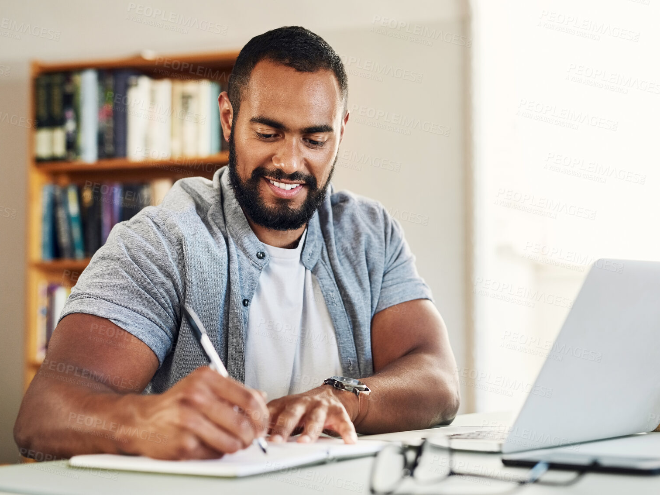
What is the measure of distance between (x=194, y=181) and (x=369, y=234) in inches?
16.3

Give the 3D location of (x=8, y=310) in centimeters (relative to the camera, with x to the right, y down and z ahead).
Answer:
(-134, 26, 285)

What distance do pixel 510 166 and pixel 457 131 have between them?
0.82ft

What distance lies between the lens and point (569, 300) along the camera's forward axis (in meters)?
2.48

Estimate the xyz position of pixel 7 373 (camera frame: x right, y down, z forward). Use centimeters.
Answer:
(-133, 52, 281)

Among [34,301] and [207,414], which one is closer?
[207,414]

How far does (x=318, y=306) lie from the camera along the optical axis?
1.47m

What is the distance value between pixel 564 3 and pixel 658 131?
610mm

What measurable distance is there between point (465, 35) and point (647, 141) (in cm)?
82

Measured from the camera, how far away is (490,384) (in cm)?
259

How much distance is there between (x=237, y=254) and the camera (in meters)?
1.38

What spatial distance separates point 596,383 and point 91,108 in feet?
7.37

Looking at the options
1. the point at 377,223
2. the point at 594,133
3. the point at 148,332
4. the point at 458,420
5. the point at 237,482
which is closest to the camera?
the point at 237,482

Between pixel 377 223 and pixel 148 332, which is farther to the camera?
pixel 377 223

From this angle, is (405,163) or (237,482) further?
(405,163)

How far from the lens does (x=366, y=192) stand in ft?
8.98

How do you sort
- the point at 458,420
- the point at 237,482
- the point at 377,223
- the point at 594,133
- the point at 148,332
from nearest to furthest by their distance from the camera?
the point at 237,482 → the point at 148,332 → the point at 458,420 → the point at 377,223 → the point at 594,133

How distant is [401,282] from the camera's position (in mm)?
1551

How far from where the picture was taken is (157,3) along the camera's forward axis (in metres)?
2.98

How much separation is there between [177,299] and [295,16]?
1.95 m

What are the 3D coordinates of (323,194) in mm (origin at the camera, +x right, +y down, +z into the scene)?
(-14, -119, 1528)

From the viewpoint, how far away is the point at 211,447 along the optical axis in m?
0.71

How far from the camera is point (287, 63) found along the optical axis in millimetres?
1397
